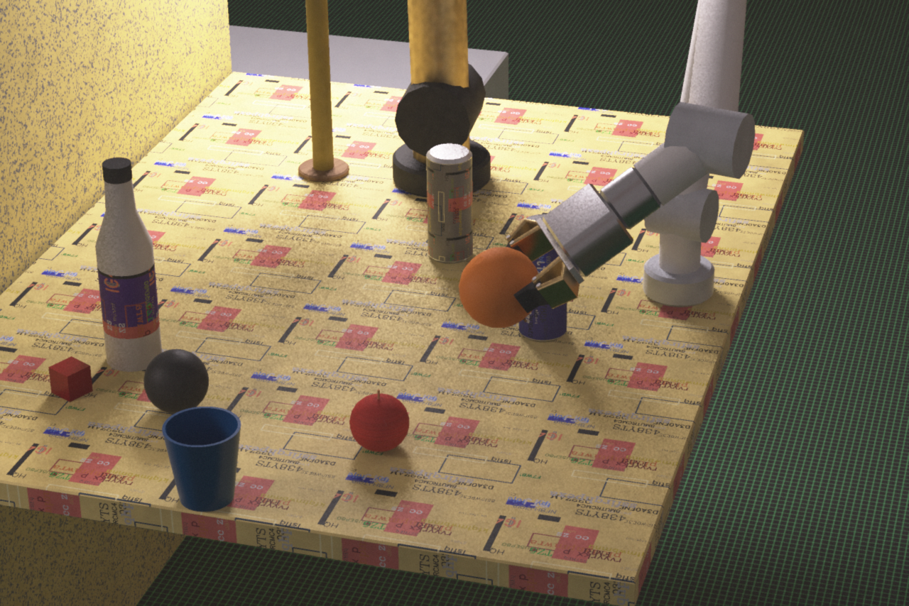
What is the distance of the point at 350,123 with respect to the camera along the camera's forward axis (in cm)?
286.1

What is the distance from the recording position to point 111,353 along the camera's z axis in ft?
7.415

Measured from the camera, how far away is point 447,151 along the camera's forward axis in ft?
8.005

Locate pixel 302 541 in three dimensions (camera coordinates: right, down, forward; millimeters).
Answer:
(-144, 226, 1999)

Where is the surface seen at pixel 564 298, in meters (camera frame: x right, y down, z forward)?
(0.099, -0.004, 1.899)

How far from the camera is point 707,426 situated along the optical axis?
11.016ft

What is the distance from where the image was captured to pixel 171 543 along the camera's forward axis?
3047 mm

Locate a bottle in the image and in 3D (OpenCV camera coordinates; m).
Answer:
[126, 275], at (-0.343, -0.029, 2.209)

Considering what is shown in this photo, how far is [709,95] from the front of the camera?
1970 millimetres

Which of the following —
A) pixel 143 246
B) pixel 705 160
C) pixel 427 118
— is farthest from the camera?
pixel 427 118

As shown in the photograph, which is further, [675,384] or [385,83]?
[385,83]

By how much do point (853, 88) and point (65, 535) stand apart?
247.7 centimetres

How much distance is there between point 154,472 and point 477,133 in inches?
35.56

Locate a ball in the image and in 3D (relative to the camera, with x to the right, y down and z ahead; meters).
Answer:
(176, 380), at (-0.282, 0.079, 2.143)

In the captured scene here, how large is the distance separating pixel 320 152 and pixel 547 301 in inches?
33.40

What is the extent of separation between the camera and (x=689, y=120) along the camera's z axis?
1.923 meters

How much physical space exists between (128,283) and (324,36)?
21.41 inches

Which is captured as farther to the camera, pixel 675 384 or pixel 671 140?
pixel 675 384

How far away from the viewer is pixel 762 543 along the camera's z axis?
3.068m
